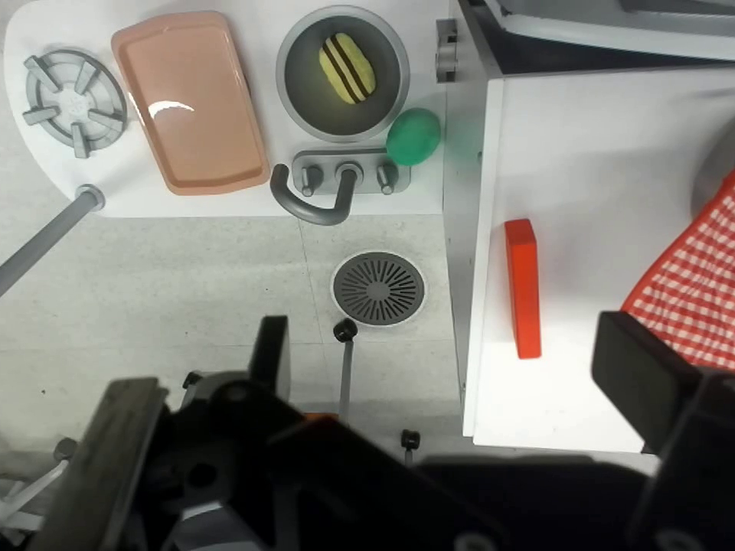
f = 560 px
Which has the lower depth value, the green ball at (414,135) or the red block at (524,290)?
The red block.
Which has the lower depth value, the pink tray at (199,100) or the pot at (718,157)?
The pot.
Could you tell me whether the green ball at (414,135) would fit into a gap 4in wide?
Yes.
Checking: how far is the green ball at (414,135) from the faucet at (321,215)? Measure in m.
About 0.153m.
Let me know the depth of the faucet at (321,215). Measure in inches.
About 24.2in.
